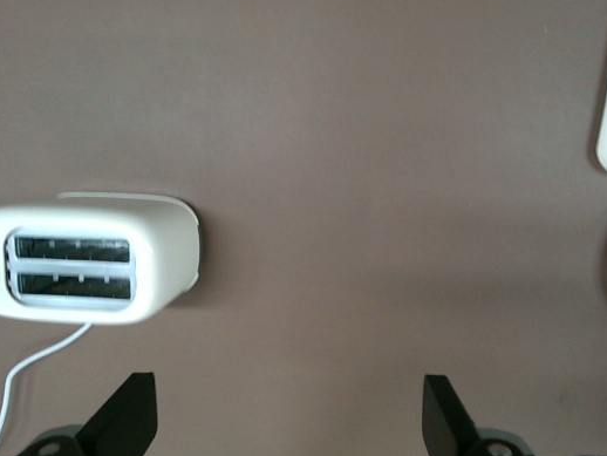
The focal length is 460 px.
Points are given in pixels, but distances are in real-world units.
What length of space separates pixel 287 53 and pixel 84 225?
33.1cm

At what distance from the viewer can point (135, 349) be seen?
0.68m

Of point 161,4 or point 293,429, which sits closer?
point 161,4

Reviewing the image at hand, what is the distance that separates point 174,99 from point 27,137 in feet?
0.71

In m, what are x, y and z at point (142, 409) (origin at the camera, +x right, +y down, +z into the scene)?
(-0.050, 0.057, 0.143)

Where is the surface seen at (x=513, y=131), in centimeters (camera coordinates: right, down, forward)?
(28.1, -12.8, 59.5)

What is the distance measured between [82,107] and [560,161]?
654mm

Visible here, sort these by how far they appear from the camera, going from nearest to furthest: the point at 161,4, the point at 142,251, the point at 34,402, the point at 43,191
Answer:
the point at 142,251
the point at 161,4
the point at 43,191
the point at 34,402

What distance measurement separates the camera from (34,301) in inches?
20.47

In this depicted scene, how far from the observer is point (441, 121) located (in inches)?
23.62

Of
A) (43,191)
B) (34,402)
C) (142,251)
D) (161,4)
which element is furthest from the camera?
(34,402)

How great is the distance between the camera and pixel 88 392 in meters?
0.69

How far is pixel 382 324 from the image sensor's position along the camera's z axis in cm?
64.4

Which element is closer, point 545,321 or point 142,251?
point 142,251

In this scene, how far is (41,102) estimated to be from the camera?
0.63m

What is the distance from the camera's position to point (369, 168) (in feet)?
2.02

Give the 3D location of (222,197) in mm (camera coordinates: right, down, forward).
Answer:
(-112, -42, 635)

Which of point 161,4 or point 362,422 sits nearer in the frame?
point 161,4

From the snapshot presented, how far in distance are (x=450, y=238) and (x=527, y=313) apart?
156 mm

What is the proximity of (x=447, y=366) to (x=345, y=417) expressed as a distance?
0.17 metres

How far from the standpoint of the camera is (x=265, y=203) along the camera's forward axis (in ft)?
2.07

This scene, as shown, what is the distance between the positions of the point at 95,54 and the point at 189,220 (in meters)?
0.26

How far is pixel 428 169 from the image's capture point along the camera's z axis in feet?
2.00
